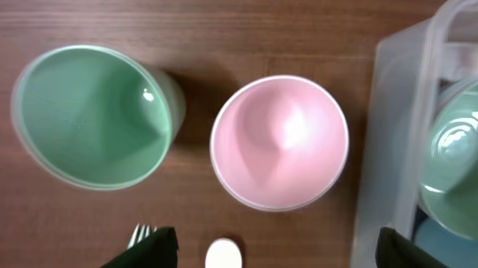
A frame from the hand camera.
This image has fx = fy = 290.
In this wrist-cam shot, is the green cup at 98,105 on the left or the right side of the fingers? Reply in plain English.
The green cup at 98,105 lies to the gripper's left.
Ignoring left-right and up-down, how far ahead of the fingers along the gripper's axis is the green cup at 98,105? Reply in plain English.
The approach depth from the fingertips to the green cup at 98,105 is about 11.9 centimeters.
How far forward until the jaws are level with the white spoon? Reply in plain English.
The forward distance from the fingertips along the gripper's axis to the white spoon is 11.4 centimeters.
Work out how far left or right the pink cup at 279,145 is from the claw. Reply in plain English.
Seen from the wrist camera, the pink cup at 279,145 is offset from the fingertips by 0.1 centimeters right.
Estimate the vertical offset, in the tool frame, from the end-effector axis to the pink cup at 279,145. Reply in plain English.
For the arm to point straight at the pink cup at 279,145, its up/down shift in gripper coordinates is 3.8 centimeters down.
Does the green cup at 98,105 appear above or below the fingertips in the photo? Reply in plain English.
The green cup at 98,105 appears above the fingertips in the photo.
